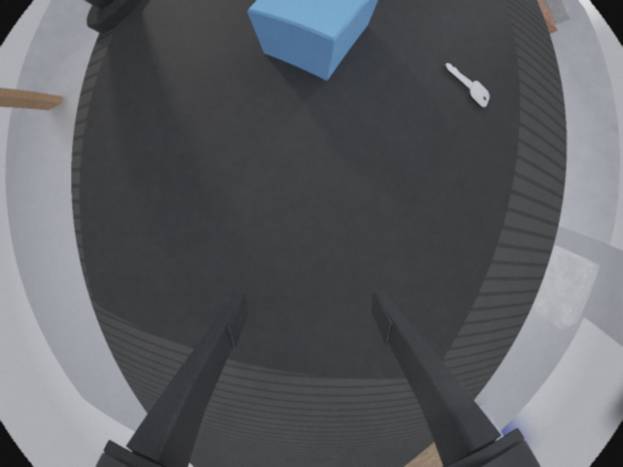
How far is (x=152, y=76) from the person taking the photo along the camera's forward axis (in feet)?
0.390

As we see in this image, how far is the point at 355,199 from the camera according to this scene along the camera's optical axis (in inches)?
5.80

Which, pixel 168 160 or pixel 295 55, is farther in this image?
pixel 168 160

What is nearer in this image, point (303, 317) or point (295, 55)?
point (295, 55)

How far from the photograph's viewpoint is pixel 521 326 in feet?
0.619

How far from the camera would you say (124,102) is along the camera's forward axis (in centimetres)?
12.3

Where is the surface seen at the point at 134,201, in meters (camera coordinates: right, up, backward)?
(-0.146, 0.026, -0.146)

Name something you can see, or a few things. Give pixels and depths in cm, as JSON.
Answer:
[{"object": "key", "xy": [473, 88], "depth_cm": 12.0}, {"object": "block", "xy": [310, 30], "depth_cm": 7.5}]

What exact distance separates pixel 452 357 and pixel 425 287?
0.118 meters

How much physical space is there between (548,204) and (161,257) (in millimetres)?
389

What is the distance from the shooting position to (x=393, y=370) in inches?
7.48

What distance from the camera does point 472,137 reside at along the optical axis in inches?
5.27

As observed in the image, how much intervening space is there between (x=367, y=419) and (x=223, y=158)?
336mm

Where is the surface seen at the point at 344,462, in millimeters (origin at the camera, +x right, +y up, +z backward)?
(63, -446, -273)

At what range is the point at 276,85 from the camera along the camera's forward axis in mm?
127

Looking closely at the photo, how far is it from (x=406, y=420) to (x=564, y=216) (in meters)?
2.255

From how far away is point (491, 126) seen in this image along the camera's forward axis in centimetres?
13.0

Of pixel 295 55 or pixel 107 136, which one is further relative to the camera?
pixel 107 136
